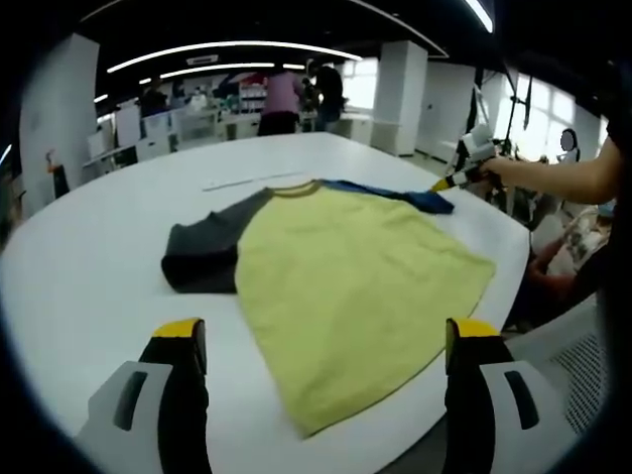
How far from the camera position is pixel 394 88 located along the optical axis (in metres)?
3.358

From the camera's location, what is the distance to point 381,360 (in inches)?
6.85

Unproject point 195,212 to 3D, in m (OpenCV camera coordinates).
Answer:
(-0.246, -0.048, 0.383)

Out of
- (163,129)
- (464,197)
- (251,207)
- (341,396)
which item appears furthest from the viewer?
(163,129)

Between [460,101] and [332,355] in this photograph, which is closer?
[332,355]

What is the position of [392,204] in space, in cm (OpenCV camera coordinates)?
(15.6, -6.6, 41.3)

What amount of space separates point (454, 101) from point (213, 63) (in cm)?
612.1

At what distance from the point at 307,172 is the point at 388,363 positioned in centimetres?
51.3

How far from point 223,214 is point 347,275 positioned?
0.845ft

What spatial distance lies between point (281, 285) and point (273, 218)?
6.01 inches

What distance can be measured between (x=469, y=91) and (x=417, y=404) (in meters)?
5.233

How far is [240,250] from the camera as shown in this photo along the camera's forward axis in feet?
0.960

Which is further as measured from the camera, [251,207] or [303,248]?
[251,207]

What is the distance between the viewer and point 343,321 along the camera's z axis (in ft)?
0.701

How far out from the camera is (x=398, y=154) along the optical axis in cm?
389.9

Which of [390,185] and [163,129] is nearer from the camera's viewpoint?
[390,185]

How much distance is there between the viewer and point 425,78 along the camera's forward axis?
3.534 m

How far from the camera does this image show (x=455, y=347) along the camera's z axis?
0.070m

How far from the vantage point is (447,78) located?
10.197ft

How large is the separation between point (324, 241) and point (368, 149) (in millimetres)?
726

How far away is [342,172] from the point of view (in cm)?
59.4

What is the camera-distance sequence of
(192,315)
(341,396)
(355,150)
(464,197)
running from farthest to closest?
(355,150) > (464,197) > (192,315) > (341,396)

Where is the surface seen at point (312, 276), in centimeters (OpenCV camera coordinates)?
(-0.4, 4.9, 26.3)
